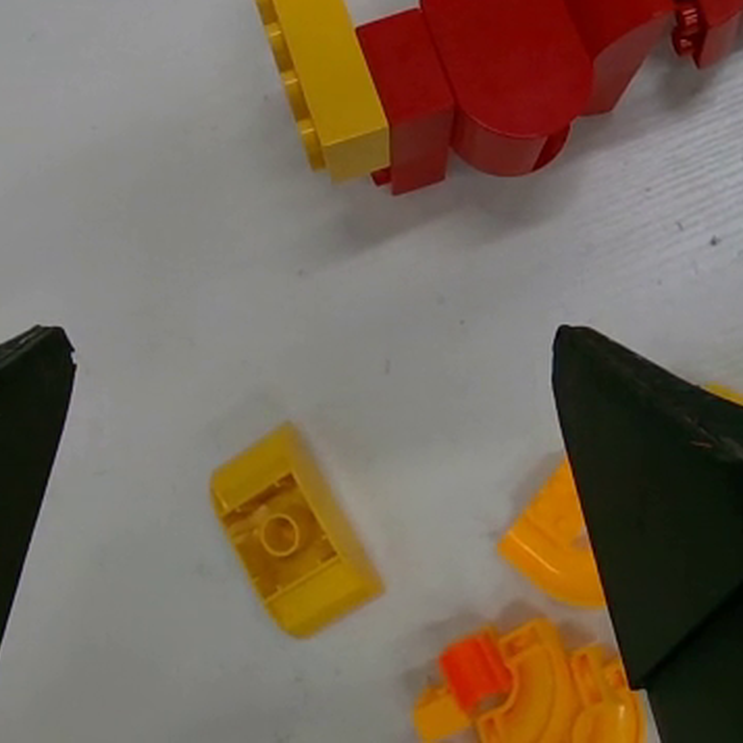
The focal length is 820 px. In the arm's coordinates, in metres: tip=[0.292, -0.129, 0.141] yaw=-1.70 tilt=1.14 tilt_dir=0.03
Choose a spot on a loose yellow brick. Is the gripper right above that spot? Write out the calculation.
Loose yellow brick: pixel (296, 529)
Spot straight below the gripper: (446, 385)
Offset right in the picture ~ -0.046 m
Offset up in the picture ~ -0.044 m
Picture right, in the arm's axes = (cos(yaw), sin(yaw)) = (cos(-1.70), sin(-1.70)) = (-0.129, -0.992)
Picture up, in the arm's axes = (-sin(yaw), cos(yaw)) = (0.992, -0.129)
Move = offset right * picture right + offset up * picture up = -0.046 * (-0.129, -0.992) + (-0.044) * (0.992, -0.129) = (-0.038, 0.051) m
New position = tip + move = (0.292, -0.129) + (-0.038, 0.051) = (0.254, -0.078) m
Distance to move = sqrt((-0.038)**2 + 0.051**2) = 0.064 m
Lined up (within 0.02 m)? 0.064 >= 0.02, so no
